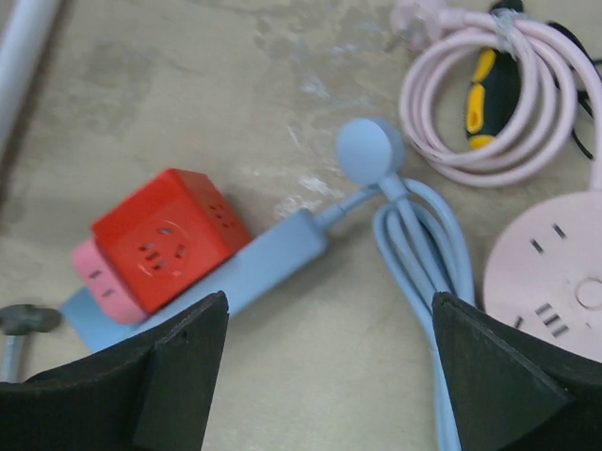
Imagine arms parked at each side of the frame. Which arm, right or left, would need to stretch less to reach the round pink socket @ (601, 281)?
right
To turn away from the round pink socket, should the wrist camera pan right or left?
left
